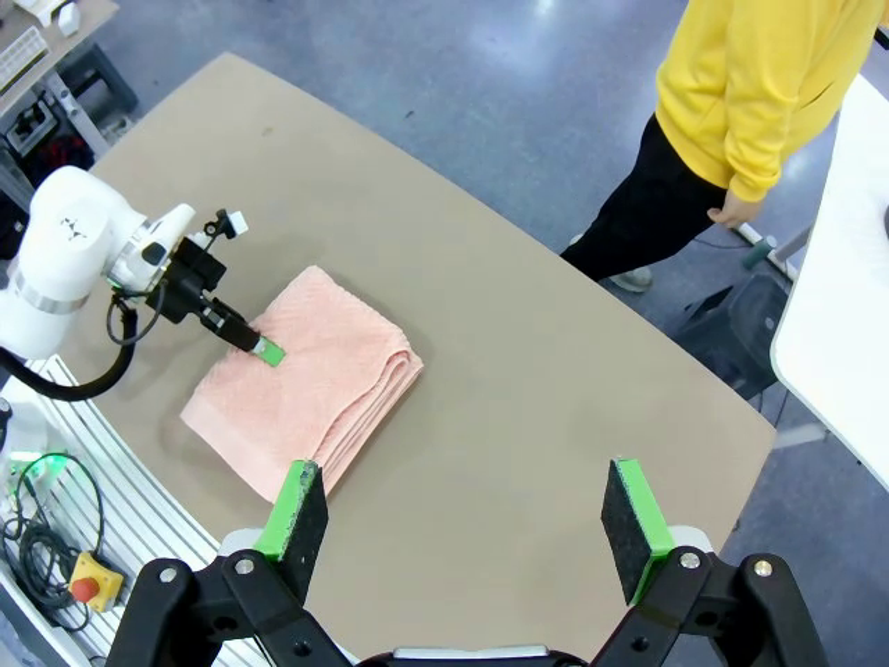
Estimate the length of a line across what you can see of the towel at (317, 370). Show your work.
Real size ≈ 25.5 cm
Edges: (237, 471), (368, 307)
Size in the image = √((368 − 237)² + (471 − 307)²) = 210 px
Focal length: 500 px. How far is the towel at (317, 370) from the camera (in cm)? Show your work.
Distance from the camera = focal length × real size ÷ size in the image = 500 × 25.5 ÷ 210 = 60.7 cm
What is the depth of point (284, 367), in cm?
58.2
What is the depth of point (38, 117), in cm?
139.0
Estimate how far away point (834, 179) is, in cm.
82.4
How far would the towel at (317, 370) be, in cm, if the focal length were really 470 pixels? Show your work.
Distance from the camera = focal length × real size ÷ size in the image = 470 × 25.5 ÷ 210 = 57.1 cm
